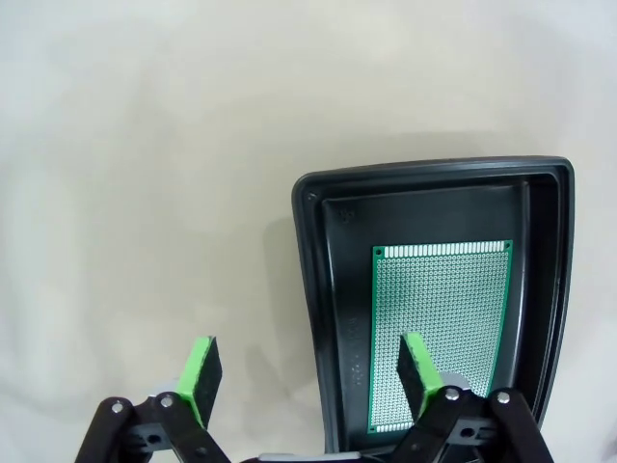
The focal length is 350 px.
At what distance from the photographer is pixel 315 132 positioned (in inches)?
6.31

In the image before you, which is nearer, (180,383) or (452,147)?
(180,383)

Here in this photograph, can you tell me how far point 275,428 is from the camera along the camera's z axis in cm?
19.3

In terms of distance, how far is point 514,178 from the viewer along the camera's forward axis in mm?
154

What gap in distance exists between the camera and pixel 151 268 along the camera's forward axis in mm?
174

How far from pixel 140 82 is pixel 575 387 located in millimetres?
354

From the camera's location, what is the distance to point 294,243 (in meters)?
0.17

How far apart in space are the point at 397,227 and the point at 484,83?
0.298 ft

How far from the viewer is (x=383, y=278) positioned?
0.17 meters

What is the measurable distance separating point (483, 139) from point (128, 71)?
191mm

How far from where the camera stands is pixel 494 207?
0.542ft

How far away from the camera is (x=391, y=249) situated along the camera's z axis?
169 millimetres

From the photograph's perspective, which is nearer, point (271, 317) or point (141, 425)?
point (141, 425)

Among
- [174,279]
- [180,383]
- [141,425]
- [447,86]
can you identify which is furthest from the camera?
[174,279]

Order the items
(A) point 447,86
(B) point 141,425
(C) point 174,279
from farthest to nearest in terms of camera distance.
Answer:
1. (C) point 174,279
2. (A) point 447,86
3. (B) point 141,425

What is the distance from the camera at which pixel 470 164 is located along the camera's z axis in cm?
13.3

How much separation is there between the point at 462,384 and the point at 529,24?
19.5cm

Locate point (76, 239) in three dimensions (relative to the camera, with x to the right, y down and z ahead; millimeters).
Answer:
(-136, 2, 171)

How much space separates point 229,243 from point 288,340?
60 mm

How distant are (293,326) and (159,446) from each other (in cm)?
9.5

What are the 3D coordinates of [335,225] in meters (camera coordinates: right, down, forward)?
(0.013, -0.005, 0.166)

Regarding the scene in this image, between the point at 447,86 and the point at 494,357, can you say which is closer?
the point at 447,86

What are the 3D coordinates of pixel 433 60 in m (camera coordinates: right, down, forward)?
(0.063, -0.089, 0.152)
